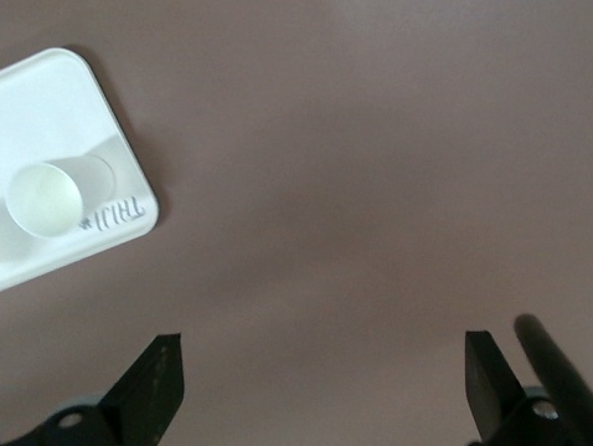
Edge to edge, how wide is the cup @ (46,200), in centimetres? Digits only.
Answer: 7.0
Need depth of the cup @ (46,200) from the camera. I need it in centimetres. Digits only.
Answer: 48.3
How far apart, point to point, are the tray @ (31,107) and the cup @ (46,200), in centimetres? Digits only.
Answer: 11.3
